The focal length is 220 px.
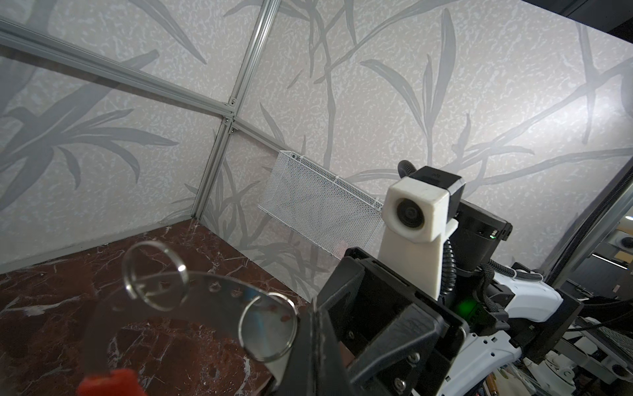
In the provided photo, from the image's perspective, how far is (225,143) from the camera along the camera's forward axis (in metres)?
0.79

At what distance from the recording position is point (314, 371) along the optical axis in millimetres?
67

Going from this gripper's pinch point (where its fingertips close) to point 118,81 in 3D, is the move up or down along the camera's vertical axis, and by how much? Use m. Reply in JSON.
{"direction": "up", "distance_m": 0.259}

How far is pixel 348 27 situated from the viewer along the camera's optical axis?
2.137ft

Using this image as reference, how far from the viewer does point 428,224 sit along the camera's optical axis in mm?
135

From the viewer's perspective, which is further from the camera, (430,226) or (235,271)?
(235,271)

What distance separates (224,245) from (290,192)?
0.28 meters

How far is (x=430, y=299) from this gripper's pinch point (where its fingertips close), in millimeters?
108

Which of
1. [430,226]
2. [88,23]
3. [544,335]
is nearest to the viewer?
[430,226]

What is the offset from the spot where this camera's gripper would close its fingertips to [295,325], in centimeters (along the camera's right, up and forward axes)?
(-0.8, -0.3, 0.6)

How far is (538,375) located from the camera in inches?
37.57

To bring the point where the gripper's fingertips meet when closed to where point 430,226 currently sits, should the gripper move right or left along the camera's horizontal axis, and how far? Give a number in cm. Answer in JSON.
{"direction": "right", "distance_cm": 7.1}

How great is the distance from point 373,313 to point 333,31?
0.73 meters

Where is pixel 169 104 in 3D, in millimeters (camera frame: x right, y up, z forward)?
(-376, 223, 573)

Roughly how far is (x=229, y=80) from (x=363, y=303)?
750mm

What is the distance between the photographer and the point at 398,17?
0.61 meters

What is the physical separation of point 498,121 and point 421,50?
27.1 centimetres

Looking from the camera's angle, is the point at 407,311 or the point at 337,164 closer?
the point at 407,311

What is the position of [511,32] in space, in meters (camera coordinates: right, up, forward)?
(0.485, 0.382, 0.550)

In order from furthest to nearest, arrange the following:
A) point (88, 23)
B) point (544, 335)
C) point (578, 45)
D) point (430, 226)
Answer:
point (578, 45), point (88, 23), point (544, 335), point (430, 226)

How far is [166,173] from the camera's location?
67.1 cm

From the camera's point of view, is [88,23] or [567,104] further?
[567,104]

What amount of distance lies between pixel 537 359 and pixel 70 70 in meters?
0.92

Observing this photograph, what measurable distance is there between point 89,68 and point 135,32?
0.12 metres

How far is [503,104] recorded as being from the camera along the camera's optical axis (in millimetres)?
576

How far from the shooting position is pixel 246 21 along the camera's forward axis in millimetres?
659

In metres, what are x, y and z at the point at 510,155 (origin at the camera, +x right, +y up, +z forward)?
(0.514, 0.102, 0.585)
